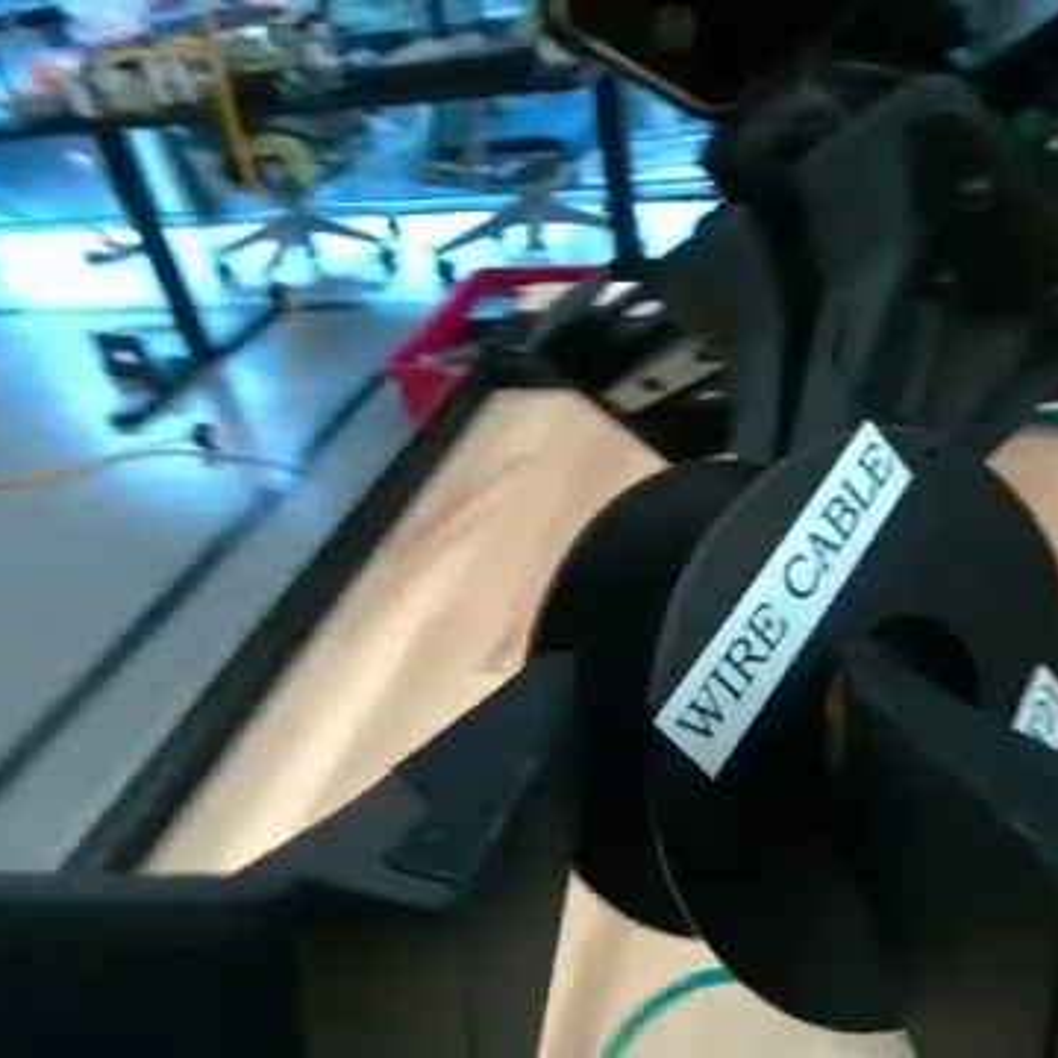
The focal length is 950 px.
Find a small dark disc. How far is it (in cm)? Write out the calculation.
Position in the image: (627, 559)
Endpoints: (596, 891), (654, 478)
Size in pixels = √((654 − 596)² + (891 − 478)²) = 417 px
Physical size ≈ 5.2 cm
Depth = focal length × physical size ÷ size in pixels = 950 × 5.2 ÷ 417 = 11.8 cm
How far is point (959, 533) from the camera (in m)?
0.112
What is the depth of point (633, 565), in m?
0.116
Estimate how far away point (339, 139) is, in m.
3.257
